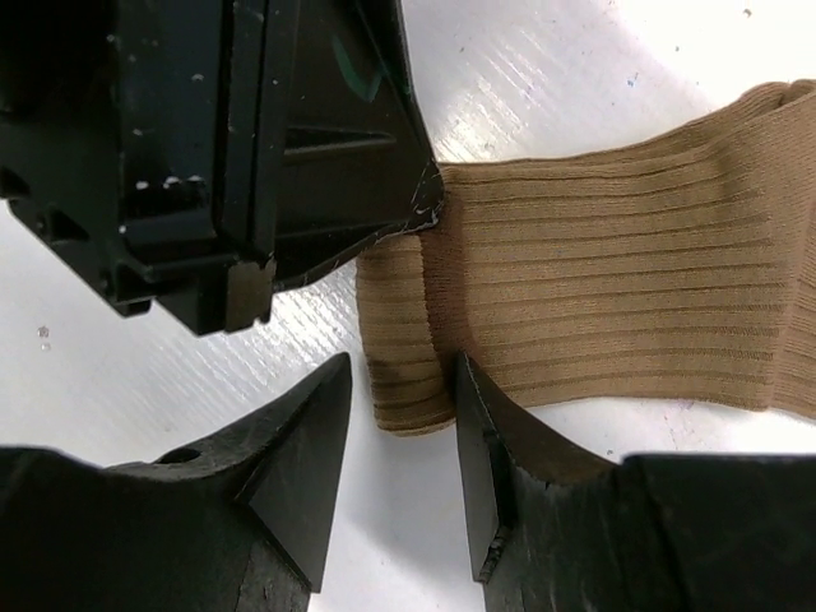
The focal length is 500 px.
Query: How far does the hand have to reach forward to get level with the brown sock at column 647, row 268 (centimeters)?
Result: 2.6 cm
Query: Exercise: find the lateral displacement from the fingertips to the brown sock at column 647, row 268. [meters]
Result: right 0.075 m
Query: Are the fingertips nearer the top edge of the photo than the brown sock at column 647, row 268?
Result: no
